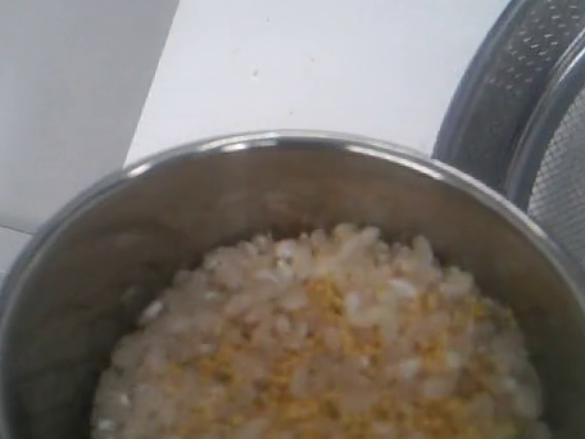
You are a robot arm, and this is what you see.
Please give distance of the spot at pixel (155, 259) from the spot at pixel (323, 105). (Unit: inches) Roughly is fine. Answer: Somewhere around 9 inches.
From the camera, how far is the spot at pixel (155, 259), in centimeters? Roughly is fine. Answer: Depth: 11 centimeters.
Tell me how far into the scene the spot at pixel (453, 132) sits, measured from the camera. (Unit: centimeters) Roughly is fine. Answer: It's about 19 centimeters away.
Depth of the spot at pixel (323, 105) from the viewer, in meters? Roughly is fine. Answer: That's 0.33 meters.
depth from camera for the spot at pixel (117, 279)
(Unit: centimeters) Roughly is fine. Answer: The depth is 11 centimeters.
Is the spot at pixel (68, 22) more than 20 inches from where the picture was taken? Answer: yes
